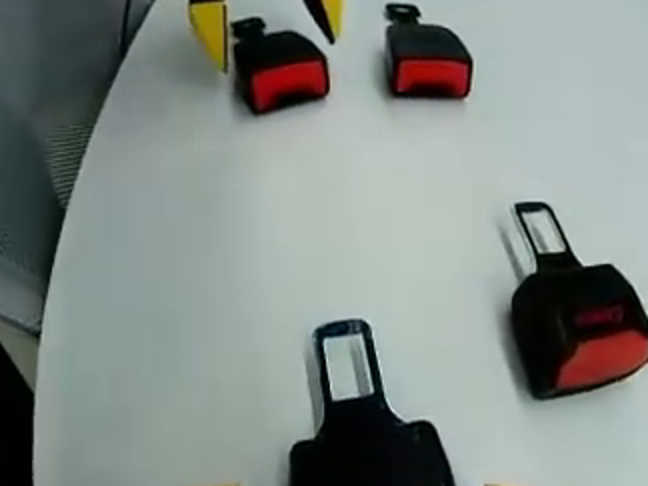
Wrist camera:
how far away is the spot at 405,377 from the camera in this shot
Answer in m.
Maybe 0.153 metres.

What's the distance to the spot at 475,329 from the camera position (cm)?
16.4 centimetres or so.

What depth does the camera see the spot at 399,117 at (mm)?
That's 253 millimetres.

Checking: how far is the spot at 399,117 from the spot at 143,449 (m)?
It's about 0.225 metres.

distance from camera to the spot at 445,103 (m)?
It's about 0.263 metres away.

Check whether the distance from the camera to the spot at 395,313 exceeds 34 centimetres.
no

